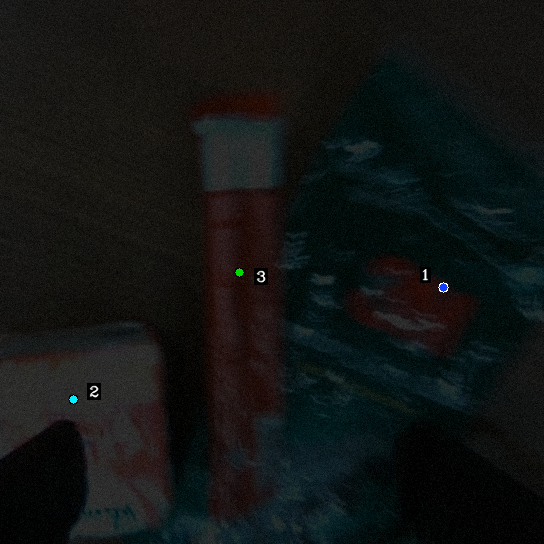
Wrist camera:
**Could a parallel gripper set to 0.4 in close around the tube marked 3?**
No.

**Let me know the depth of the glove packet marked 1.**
7.7 in.

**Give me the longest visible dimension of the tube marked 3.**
5.9 in.

